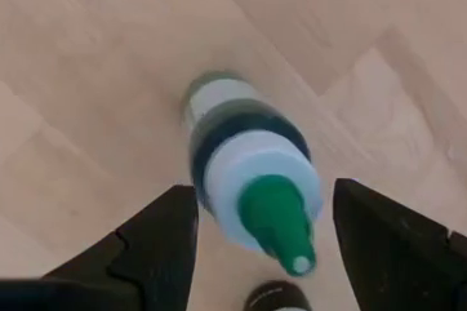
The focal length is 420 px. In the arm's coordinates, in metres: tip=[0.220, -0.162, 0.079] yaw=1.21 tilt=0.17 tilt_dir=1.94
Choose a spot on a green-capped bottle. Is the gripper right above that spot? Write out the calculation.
Green-capped bottle: pixel (250, 168)
Where the gripper would land: (266, 194)
Error right in the image ~ -0.005 m
Error up in the image ~ 0.010 m
Image right, in the arm's axes = (cos(yaw), sin(yaw)) = (cos(1.21), sin(1.21)) = (0.353, 0.936)
Image up, in the arm's axes = (-sin(yaw), cos(yaw)) = (-0.936, 0.353)
Move = error right * image right + error up * image up = -0.005 * (0.353, 0.936) + 0.010 * (-0.936, 0.353) = (-0.011, -0.001) m
Target = tip + move = (0.220, -0.162) + (-0.011, -0.001) = (0.209, -0.163) m
Length of the move = sqrt((-0.011)**2 + (-0.001)**2) = 0.011 m
Lined up (within 0.02 m)? 0.011 < 0.02, so yes
